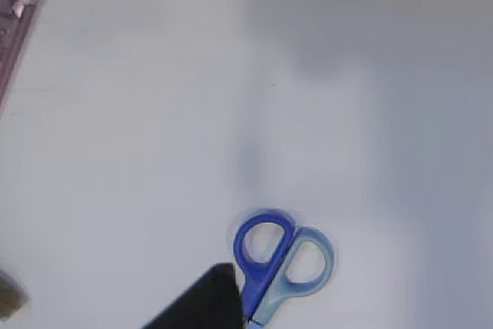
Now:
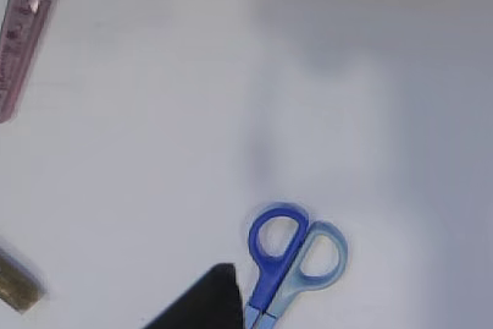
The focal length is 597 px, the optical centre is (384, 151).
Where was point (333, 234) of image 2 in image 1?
[319, 240]
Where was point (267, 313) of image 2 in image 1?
[253, 320]
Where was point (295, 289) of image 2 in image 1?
[281, 295]
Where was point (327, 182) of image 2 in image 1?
[313, 188]
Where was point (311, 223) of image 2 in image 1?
[297, 229]
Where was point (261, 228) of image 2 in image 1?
[247, 234]
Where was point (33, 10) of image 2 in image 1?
[17, 15]
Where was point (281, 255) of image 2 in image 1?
[266, 261]
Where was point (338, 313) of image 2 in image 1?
[324, 319]
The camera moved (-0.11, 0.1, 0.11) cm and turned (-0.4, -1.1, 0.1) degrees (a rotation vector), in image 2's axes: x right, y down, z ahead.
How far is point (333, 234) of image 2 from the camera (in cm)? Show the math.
Match in image 1: (319, 240)
Lens distortion: small
With the camera's turn undone = (319, 240) rotated by (0.4, 1.1, -0.1) degrees = (331, 236)
Parallax in x = 331 - 333 = -2 px, too small to triangulate
Depth by eye: about 31.5 cm
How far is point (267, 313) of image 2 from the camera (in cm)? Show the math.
Match in image 1: (253, 320)
Lens distortion: small
With the camera's turn undone = (253, 320) rotated by (0.4, 1.1, -0.1) degrees = (265, 315)
Parallax in x = 265 - 267 = -2 px, too small to triangulate
Depth by eye: about 31.5 cm
